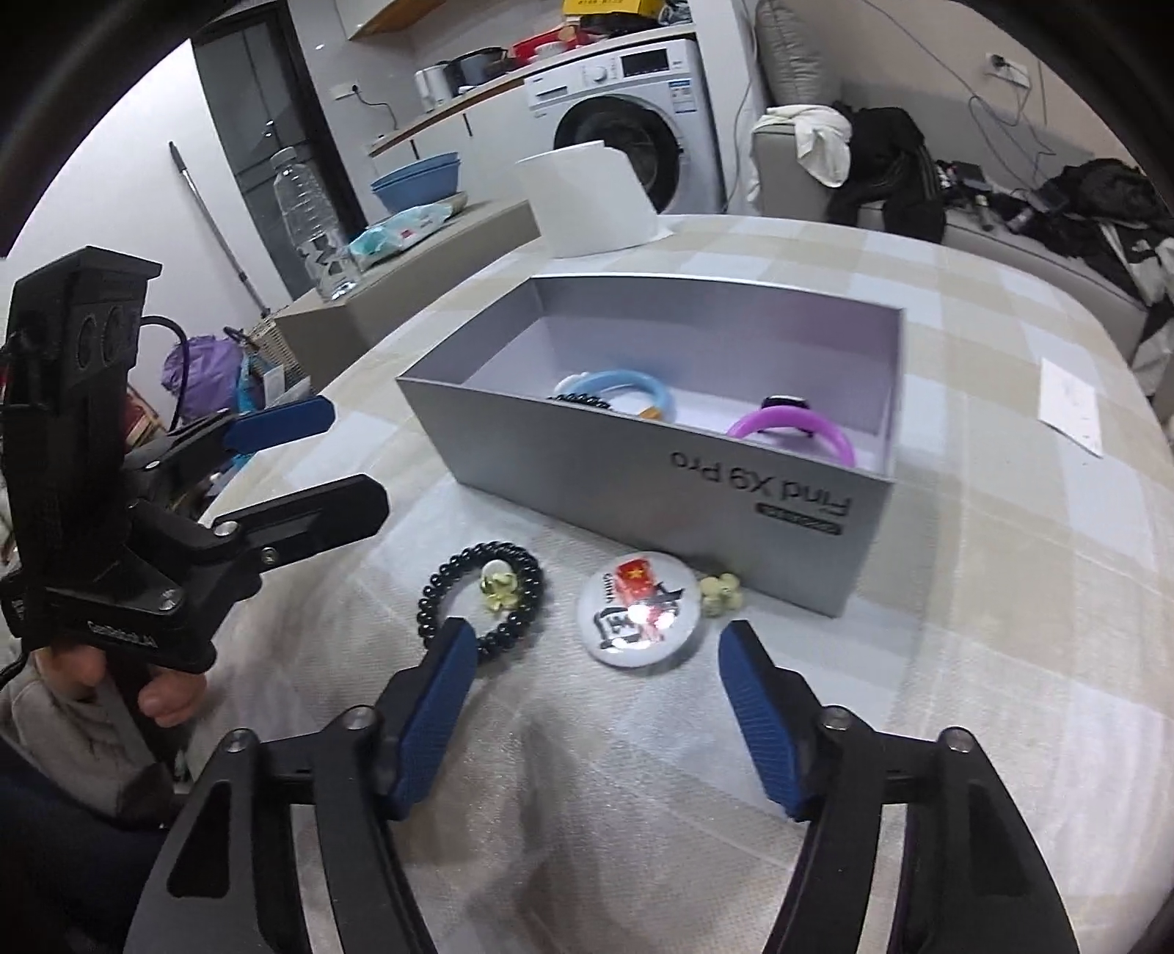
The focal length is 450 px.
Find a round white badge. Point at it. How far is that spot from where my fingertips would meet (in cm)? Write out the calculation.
Where the fingertips would meet: at (604, 633), depth ≈ 12.9 cm
Round white badge: at (642, 601), depth ≈ 14.3 cm
Forward = object depth - fingertip depth = 14.3 - 12.9 = 1.4 cm
Right of the fingertips ≈ 1.2 cm
Down from the fingertips ≈ -0.7 cm
Straight-line distance = sqrt(forward^2 + right^2 + down^2) = sqrt(1.4^2 + 1.2^2 + (-0.7)^2) = 2.0 cm
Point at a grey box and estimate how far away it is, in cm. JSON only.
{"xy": [764, 511], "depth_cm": 11.2}
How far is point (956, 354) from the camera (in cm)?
20.0
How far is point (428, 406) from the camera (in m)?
0.173
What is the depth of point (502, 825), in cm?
10.9
